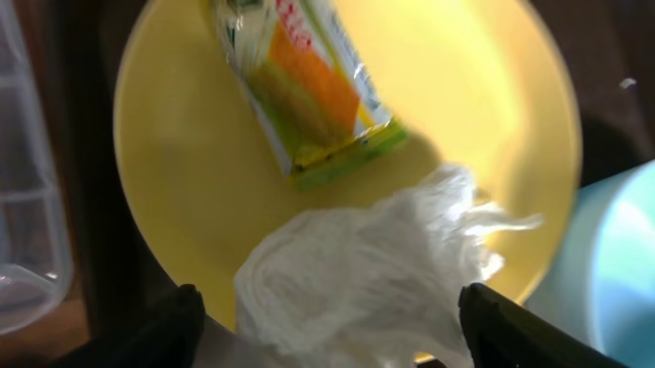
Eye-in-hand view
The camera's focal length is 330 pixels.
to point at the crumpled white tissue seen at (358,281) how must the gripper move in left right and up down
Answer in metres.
right: 0.009 m; up: 0.007 m
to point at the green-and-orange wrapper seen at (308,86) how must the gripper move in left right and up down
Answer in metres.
left: 0.008 m; up: 0.050 m
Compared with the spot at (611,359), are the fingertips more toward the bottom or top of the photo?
top
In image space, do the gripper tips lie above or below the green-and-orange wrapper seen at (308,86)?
below
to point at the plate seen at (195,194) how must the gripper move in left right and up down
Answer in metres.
left: 0.052 m; up: 0.011 m
